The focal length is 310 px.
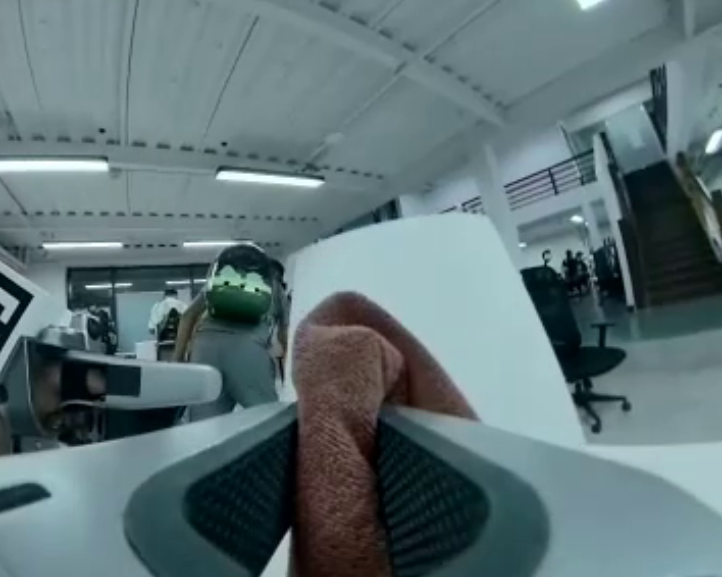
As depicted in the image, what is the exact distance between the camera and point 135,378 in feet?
0.535

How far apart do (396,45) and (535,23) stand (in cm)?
114.7

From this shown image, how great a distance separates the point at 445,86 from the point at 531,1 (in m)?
0.950

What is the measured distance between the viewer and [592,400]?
6.342 ft

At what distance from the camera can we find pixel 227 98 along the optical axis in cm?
216.2

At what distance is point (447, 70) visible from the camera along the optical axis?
2.252 meters

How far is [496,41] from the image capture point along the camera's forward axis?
75.71 inches

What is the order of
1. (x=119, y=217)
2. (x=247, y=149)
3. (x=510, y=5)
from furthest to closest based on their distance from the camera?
1. (x=119, y=217)
2. (x=247, y=149)
3. (x=510, y=5)

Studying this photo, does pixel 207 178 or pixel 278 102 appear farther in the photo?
pixel 207 178

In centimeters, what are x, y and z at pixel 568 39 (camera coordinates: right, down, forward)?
(182.1, -205.0, 186.2)

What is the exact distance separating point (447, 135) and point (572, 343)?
2.677 m

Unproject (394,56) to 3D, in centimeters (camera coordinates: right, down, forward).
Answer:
(26.4, -163.6, 181.9)

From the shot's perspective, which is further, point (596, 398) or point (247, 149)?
point (247, 149)

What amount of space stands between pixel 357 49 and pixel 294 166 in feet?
6.692

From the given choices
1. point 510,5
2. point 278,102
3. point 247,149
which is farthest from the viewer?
point 247,149

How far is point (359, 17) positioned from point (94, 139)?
2651mm

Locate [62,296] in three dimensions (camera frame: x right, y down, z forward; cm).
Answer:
(-503.8, 27.3, 389.7)

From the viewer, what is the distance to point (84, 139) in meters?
2.057

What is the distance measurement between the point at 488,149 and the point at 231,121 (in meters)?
2.778

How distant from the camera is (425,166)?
3.836 m

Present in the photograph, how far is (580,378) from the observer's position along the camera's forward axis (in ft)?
5.937

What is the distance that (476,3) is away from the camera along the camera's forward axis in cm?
153.8

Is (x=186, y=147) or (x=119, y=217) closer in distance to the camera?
(x=186, y=147)
